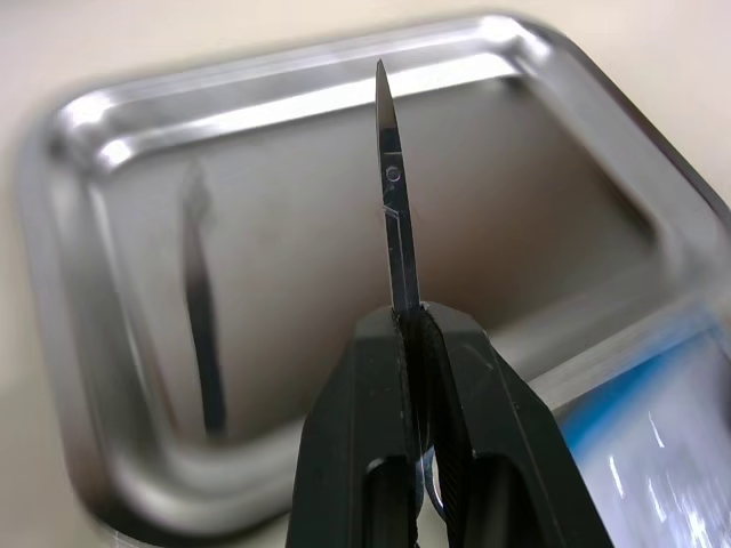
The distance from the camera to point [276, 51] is 0.272 m.
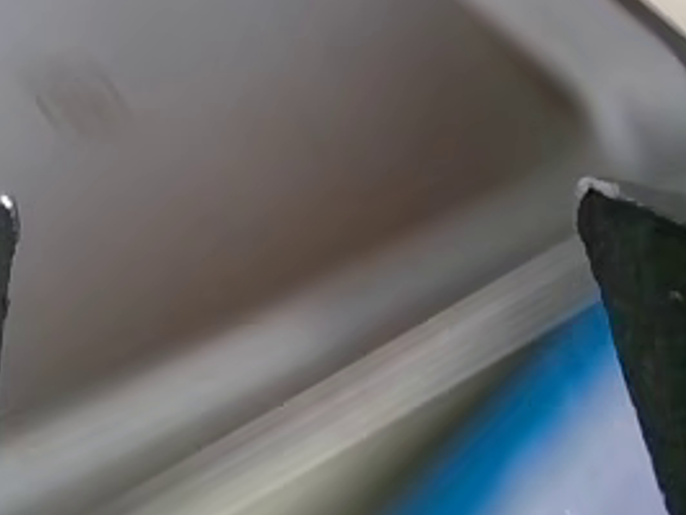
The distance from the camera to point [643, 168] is 0.274 m.
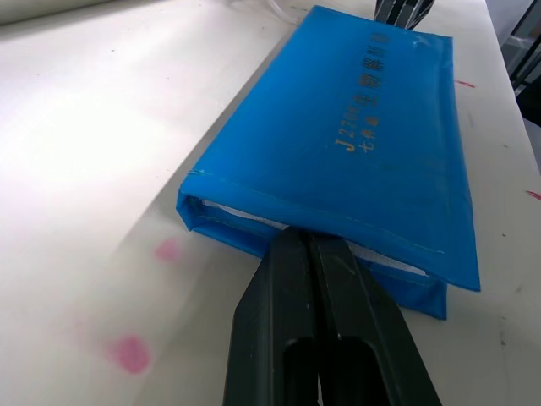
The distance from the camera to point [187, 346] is 0.083 m.
